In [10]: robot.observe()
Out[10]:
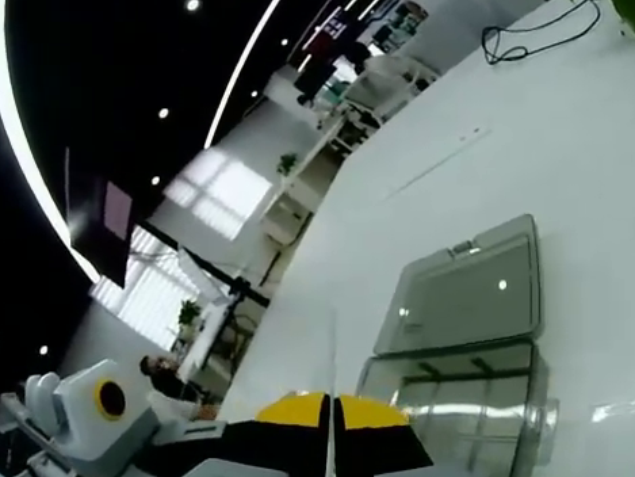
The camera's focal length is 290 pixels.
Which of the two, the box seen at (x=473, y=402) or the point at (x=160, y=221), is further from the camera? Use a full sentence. Comparing how far the box seen at (x=473, y=402) and the point at (x=160, y=221) are from the camera, the farther is the point at (x=160, y=221).
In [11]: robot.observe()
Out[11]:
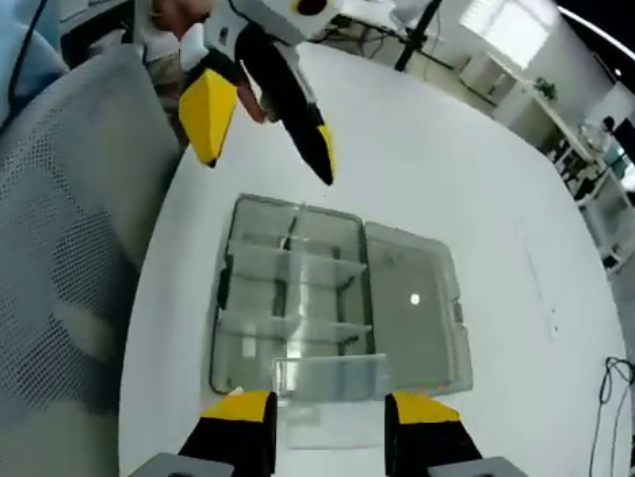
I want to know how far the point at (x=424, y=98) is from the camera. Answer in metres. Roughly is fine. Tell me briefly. The camera is separated from the point at (x=424, y=98) by 0.6m.
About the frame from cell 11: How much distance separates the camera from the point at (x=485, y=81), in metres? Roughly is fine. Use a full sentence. Seen from the camera, the point at (x=485, y=81) lies at a depth of 3.4m.
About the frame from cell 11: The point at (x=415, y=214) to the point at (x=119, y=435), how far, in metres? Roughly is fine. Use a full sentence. A string stretched from the point at (x=415, y=214) to the point at (x=119, y=435) would measure 0.4m.
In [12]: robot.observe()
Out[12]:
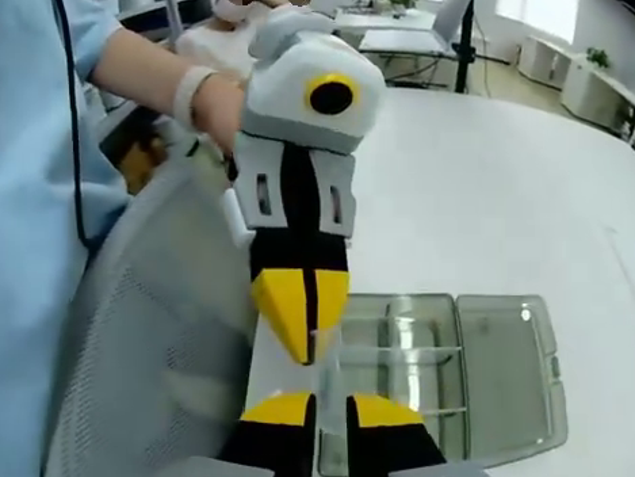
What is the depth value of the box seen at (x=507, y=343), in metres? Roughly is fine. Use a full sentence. The camera sees the box seen at (x=507, y=343) at a depth of 0.2m.
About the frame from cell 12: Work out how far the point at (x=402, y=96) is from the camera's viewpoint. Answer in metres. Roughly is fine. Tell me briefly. The point at (x=402, y=96) is at a depth of 0.6m.
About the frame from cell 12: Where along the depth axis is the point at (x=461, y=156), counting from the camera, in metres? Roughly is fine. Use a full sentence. Along the camera's viewing axis, the point at (x=461, y=156) is 0.4m out.
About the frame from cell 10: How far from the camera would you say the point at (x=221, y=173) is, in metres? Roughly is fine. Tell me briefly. The point at (x=221, y=173) appears at a camera distance of 5.2m.
